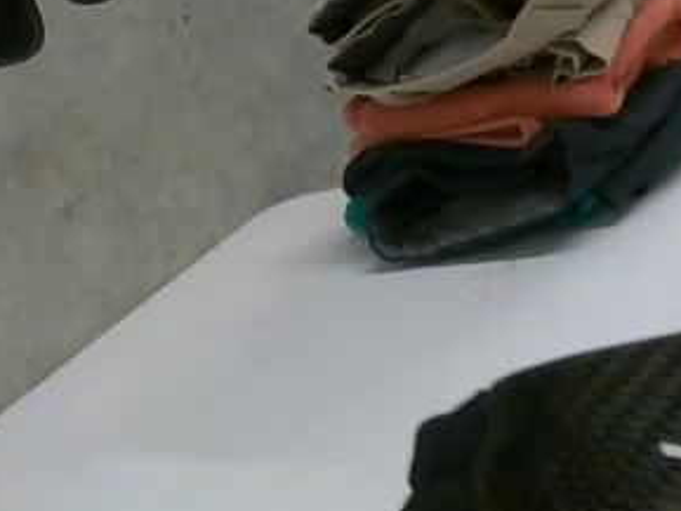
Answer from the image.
Camera distance of point column 118, row 97, in centimeters? Roughly is fine.
Answer:
About 85 cm from the camera.
Camera distance of point column 137, row 31, in centimeters? Roughly is fine.
Answer:
About 88 cm from the camera.
Camera distance of point column 559, row 121, in centimeters? Roughly is fine.
Answer:
About 56 cm from the camera.
Camera distance of point column 543, row 316, in centimeters? Roughly is fine.
Answer:
About 51 cm from the camera.
Camera distance of point column 609, row 12, in centimeters? Roughly is fine.
Answer:
About 55 cm from the camera.
Camera distance of point column 592, row 170, in centimeters? Roughly is fine.
Answer:
About 56 cm from the camera.
Is point column 118, row 326 at less than 50 cm from the camera? Reply YES or NO.
Answer:
NO
Distance, point column 592, row 170 to point column 609, row 12, in centimeters? Roughly is fine.
Answer:
Roughly 9 cm.
